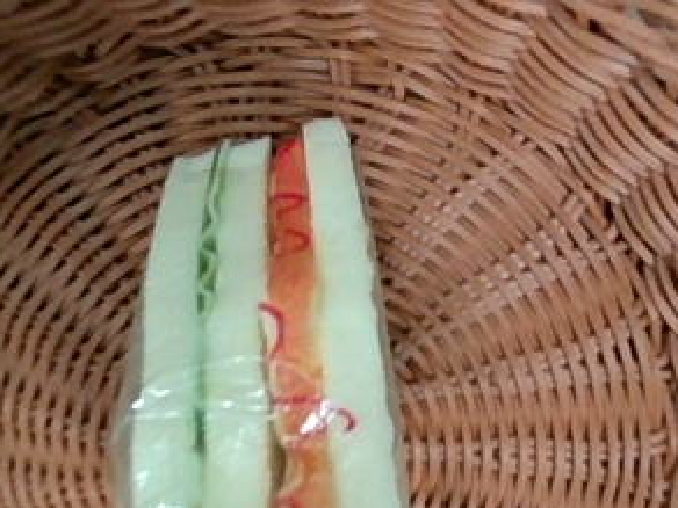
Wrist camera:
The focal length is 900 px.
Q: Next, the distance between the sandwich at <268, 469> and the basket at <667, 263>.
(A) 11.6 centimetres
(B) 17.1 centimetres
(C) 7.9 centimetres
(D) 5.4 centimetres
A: (A) 11.6 centimetres
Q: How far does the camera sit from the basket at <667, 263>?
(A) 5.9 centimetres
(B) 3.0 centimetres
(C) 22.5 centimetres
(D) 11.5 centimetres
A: (C) 22.5 centimetres
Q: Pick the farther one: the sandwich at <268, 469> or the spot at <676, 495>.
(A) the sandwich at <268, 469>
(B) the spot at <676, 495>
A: (B) the spot at <676, 495>
